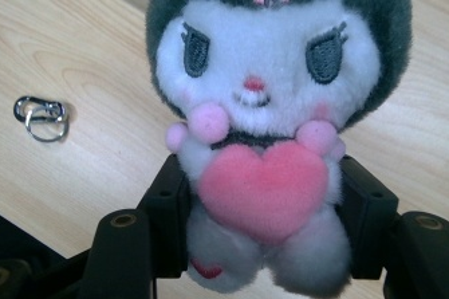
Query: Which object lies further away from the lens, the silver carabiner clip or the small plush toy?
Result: the silver carabiner clip
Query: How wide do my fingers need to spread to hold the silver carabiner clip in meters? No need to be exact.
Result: 0.04 m, roughly.
